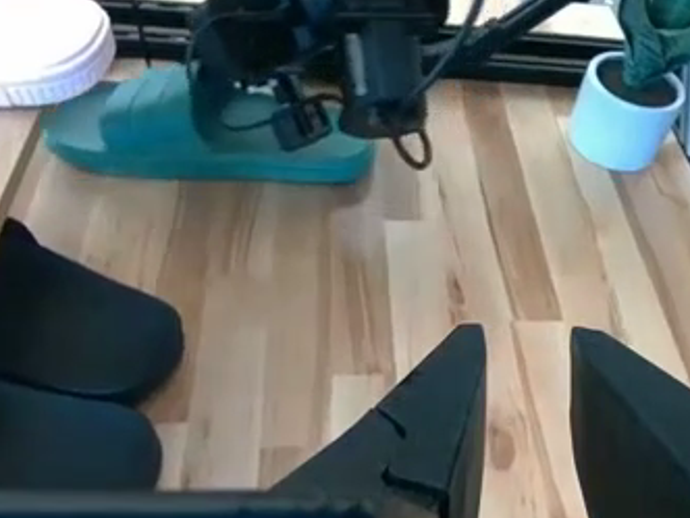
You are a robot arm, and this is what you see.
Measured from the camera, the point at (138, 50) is 691 mm away.
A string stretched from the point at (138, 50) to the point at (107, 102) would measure 145 mm.
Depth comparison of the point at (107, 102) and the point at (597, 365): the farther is the point at (107, 102).
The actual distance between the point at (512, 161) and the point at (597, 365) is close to 569 mm.
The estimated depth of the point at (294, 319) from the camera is 502 mm.
